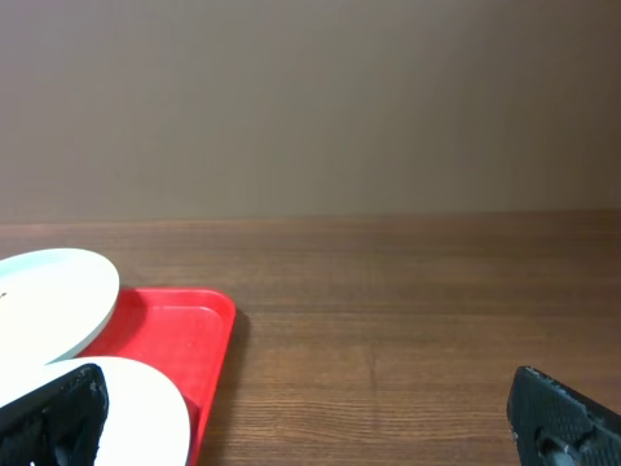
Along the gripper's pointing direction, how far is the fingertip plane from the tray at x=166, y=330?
24.7 centimeters
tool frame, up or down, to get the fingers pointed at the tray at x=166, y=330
Down
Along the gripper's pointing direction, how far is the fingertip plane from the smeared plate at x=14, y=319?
26.0 centimeters
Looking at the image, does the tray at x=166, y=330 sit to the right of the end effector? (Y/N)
N
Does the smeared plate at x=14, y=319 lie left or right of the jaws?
Left
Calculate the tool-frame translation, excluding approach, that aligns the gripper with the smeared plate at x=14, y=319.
Left by 28.8 centimeters, down by 17.5 centimeters
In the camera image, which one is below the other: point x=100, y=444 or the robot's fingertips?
Point x=100, y=444
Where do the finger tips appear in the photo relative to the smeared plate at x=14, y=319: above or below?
Below
